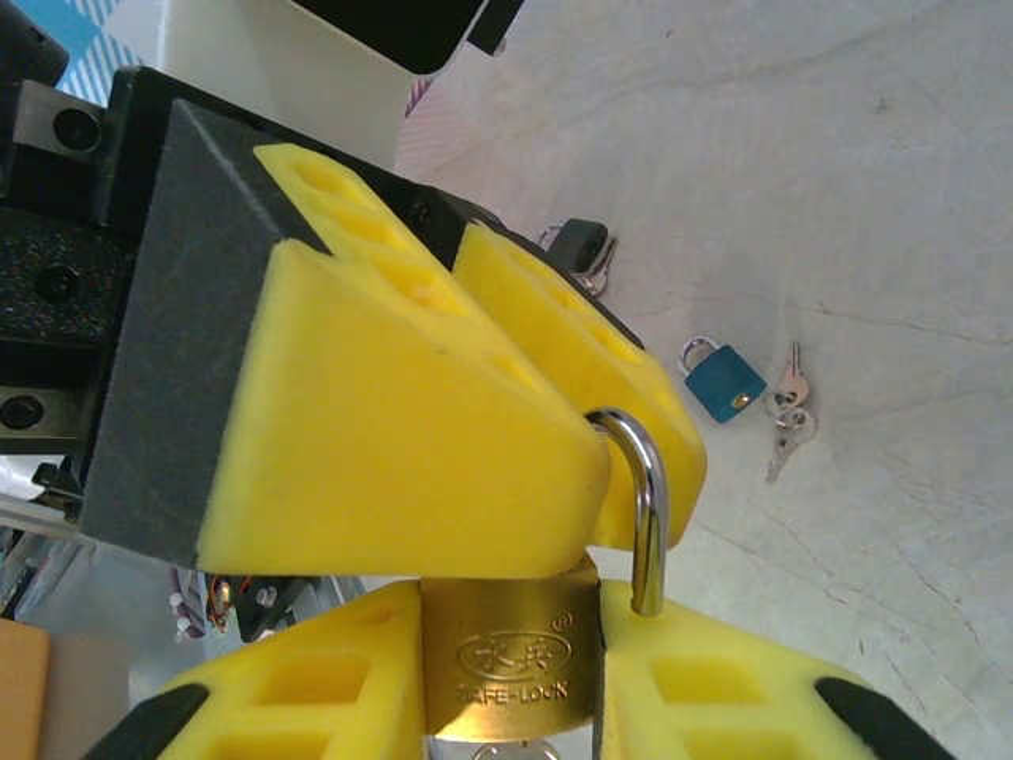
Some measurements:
If a laser dot intended for the brass padlock at (x=510, y=657) fell on the small blue padlock at (x=720, y=380), would the dot be off to the left or right of where it should be?
Answer: right
With a gradient filter shading the upper part of the frame, which of the brass padlock at (x=510, y=657) or the small blue padlock at (x=720, y=380) receives heavier shading?
Answer: the small blue padlock
Does a tool sliding straight from the brass padlock at (x=510, y=657) to the small blue padlock at (x=720, y=380) move toward the image's right edge?
Answer: yes
